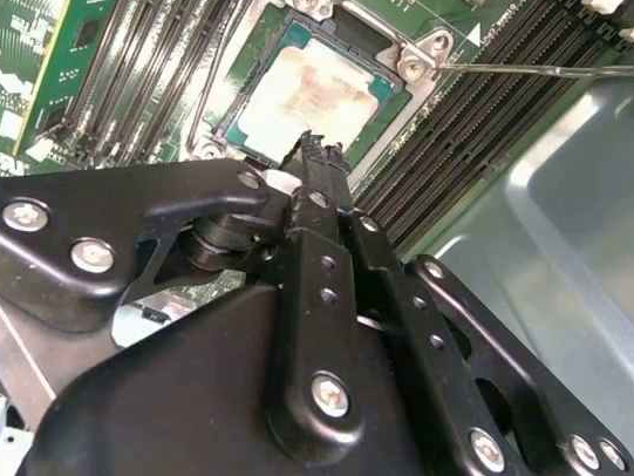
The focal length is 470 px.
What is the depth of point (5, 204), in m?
0.069
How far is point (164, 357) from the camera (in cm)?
6.3
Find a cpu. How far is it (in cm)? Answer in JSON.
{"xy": [313, 92], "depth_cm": 17.1}
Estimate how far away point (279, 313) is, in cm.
7.9
